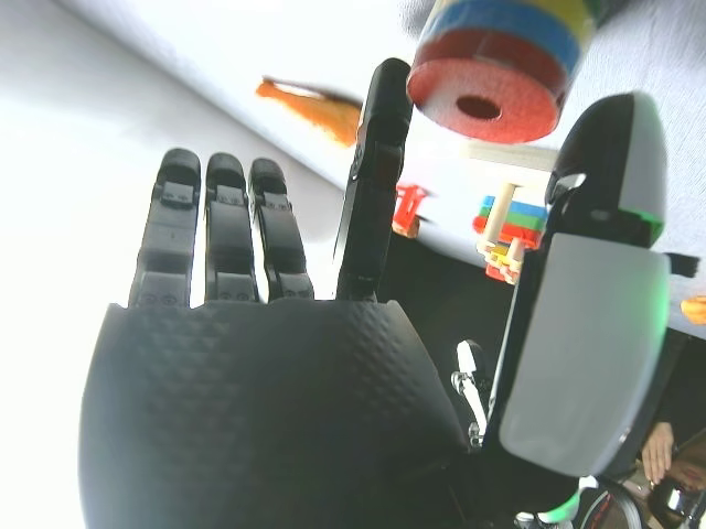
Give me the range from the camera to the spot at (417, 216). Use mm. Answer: 448
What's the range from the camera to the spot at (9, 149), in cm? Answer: 21.1
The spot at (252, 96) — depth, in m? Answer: 0.248
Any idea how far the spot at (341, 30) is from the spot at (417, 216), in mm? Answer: 328
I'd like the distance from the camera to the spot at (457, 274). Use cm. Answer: 73.2
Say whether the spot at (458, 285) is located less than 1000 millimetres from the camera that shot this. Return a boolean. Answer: True
